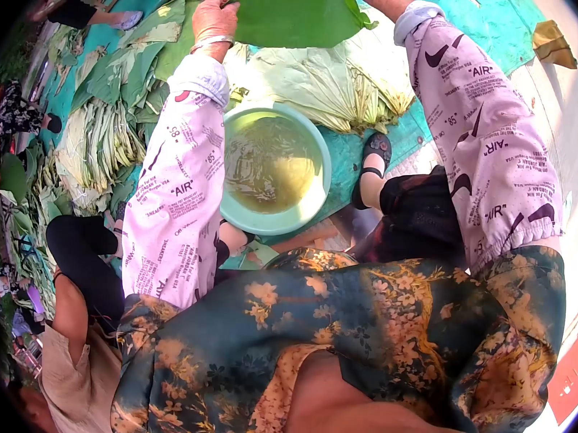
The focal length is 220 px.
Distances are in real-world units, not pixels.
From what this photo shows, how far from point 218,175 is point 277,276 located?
14.1cm

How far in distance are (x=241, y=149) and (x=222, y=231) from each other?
9.49 inches

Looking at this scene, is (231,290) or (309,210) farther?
(309,210)

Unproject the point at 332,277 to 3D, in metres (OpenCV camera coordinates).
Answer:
(0.050, 0.070, 0.244)

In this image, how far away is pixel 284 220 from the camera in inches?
24.00

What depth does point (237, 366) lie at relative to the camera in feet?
0.55

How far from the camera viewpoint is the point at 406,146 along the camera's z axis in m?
0.60

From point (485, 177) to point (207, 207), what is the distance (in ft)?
0.93

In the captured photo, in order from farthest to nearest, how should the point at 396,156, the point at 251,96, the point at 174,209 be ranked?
the point at 396,156 > the point at 251,96 > the point at 174,209

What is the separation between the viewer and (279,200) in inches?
25.97

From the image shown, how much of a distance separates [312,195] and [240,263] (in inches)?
14.48

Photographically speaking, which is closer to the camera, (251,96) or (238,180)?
(251,96)

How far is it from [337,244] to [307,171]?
0.26 m

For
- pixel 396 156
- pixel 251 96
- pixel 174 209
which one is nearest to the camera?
pixel 174 209

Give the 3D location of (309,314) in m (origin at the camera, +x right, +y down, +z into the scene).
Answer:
(0.022, 0.109, 0.228)

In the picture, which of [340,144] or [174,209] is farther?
[340,144]

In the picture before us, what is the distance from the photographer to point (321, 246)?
27.17 inches

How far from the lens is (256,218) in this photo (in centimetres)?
62.3

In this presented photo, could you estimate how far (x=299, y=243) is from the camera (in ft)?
2.29

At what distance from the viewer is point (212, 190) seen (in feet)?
0.81

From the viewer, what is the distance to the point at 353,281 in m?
0.23

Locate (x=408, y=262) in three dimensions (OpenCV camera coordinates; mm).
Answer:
(125, 49, 203)

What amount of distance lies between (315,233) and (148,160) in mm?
556
